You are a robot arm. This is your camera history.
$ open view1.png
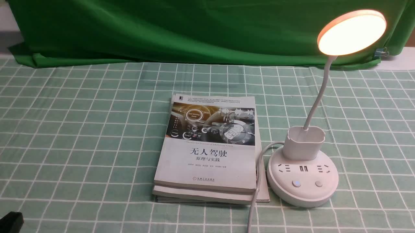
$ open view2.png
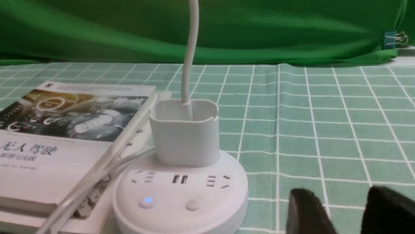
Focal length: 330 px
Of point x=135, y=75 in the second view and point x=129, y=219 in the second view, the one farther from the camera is point x=135, y=75 in the second view.
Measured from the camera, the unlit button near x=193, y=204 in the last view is 30.3 centimetres away.
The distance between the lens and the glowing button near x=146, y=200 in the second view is 30.9 centimetres.
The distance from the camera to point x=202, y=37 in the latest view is 66.1 centimetres.
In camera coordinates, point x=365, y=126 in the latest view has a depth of 45.3 centimetres.
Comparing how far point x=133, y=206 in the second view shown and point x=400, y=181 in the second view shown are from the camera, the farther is point x=400, y=181 in the second view shown.
